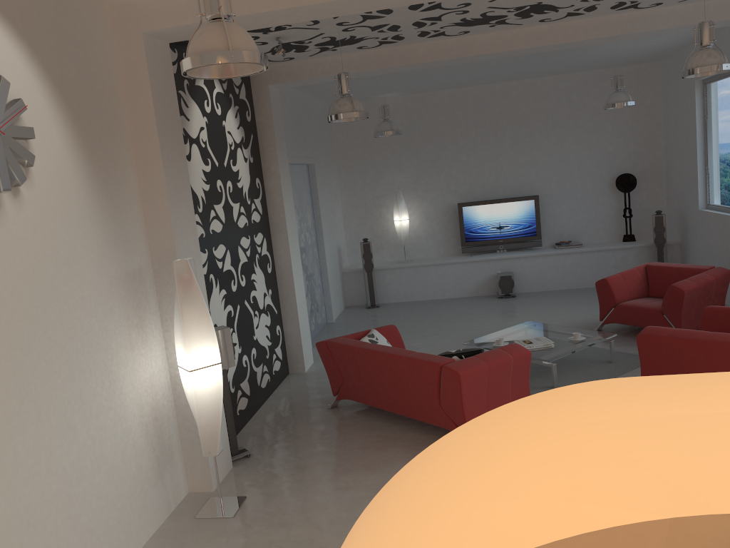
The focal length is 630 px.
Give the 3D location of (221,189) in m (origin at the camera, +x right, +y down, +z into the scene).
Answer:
(-1.34, -0.79, 5.89)

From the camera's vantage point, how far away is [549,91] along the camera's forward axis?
10554mm

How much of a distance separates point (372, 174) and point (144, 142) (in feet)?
23.4

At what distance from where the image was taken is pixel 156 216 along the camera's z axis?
443cm

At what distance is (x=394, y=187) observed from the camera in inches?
441

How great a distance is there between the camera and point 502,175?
10.9 meters

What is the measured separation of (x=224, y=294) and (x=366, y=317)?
4.52 metres

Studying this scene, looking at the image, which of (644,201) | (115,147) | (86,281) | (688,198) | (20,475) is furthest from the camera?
(644,201)

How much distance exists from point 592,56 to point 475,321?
407 centimetres

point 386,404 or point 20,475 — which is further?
point 386,404

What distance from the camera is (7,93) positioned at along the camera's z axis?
122 inches

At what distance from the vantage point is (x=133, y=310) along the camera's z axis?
421 centimetres

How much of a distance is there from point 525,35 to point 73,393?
538 cm

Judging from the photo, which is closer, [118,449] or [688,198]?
[118,449]

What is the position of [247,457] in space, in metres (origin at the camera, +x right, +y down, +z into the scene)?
(-0.97, 1.52, 5.24)

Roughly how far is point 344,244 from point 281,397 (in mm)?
5101

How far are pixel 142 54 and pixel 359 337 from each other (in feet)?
10.3

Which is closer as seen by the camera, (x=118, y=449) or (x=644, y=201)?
(x=118, y=449)

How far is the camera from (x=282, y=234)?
23.7 feet

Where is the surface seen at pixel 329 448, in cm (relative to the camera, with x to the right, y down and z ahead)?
(-29, 145, 526)

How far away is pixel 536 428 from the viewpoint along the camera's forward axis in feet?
3.68

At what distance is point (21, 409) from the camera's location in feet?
10.2

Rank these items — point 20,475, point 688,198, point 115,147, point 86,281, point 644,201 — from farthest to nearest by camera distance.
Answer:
point 644,201 > point 688,198 > point 115,147 > point 86,281 > point 20,475
